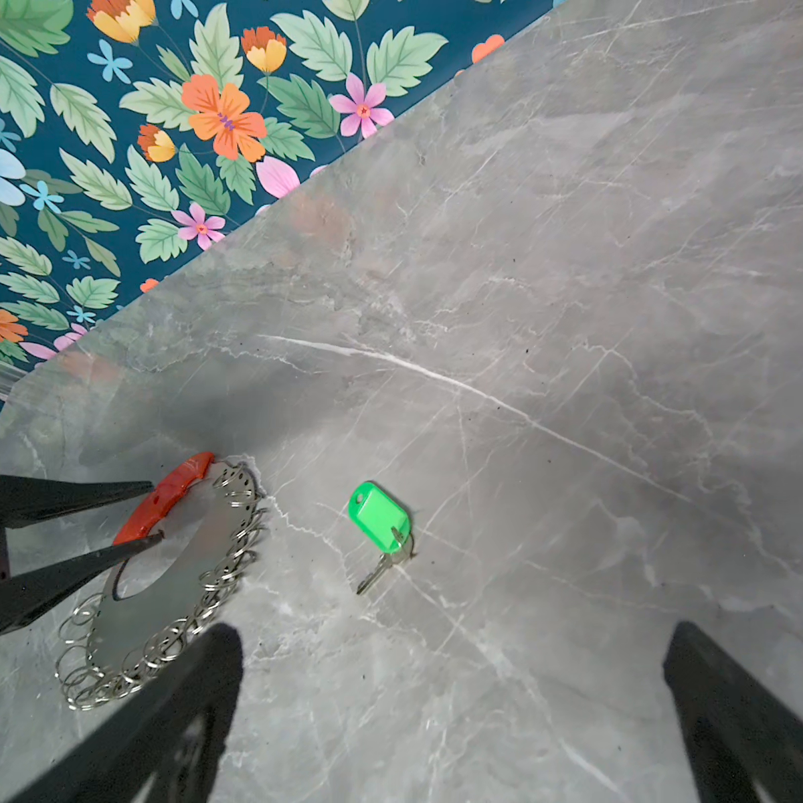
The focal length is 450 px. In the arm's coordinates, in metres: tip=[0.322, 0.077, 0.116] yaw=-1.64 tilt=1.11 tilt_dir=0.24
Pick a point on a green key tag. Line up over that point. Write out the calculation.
Green key tag: at (376, 514)
Where the gripper would land: (587, 663)
Gap right in the image ≈ -0.101 m
Gap up in the image ≈ 0.067 m
Image right, in the arm's axes = (cos(yaw), sin(yaw)) = (cos(-1.64), sin(-1.64)) = (-0.069, -0.998)
Image up, in the arm's axes = (-sin(yaw), cos(yaw)) = (0.998, -0.069)
Move = gap right × image right + gap up × image up = -0.101 × (-0.069, -0.998) + 0.067 × (0.998, -0.069) = (0.074, 0.096) m
Target = tip + move = (0.322, 0.077) + (0.074, 0.096) = (0.396, 0.173) m
Distance to move = √(0.074² + 0.096²) = 0.121 m
Lined up before the move (within 0.02 m)? 0.121 ≥ 0.02, so no
